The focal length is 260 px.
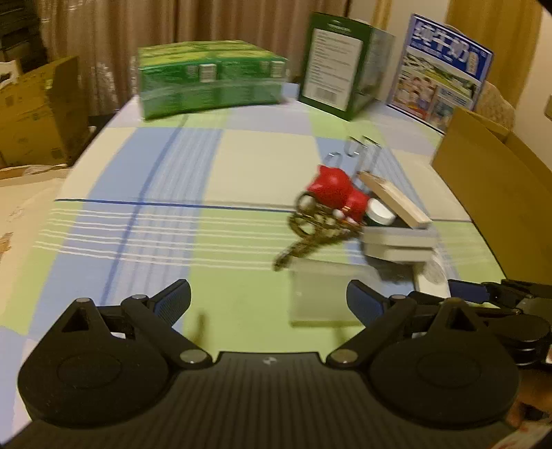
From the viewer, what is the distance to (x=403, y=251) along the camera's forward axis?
19.7 centimetres

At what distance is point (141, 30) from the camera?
97.4 centimetres

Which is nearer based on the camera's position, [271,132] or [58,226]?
[58,226]

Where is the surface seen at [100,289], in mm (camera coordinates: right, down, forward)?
(-145, 59, 181)

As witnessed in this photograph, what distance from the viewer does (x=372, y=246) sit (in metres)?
0.21

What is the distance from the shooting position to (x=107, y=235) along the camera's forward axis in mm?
221

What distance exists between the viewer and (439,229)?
0.947 ft

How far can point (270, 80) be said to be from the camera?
1.390ft

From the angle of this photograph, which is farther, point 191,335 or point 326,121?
point 326,121

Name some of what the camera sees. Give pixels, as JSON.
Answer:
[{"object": "clear plastic box", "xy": [321, 297]}]

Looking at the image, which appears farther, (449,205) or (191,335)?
(449,205)

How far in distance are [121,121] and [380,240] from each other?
17.03 inches

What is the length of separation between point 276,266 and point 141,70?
1.138 ft

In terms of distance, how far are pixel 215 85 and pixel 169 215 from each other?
0.26 meters

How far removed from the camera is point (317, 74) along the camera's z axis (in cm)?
44.0

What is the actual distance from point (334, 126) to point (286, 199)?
0.754ft

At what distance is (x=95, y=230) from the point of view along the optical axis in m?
0.22

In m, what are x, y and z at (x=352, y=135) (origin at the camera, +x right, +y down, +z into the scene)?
(0.147, -0.151, 0.426)
